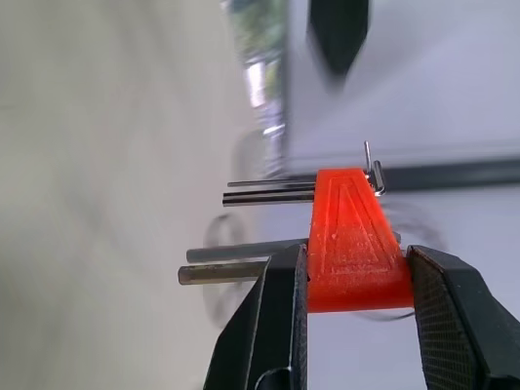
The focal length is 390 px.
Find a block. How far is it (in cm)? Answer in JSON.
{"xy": [350, 243], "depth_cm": 10.7}
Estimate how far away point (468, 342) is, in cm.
6.3
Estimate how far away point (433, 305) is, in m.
0.078
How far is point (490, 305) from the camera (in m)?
0.068
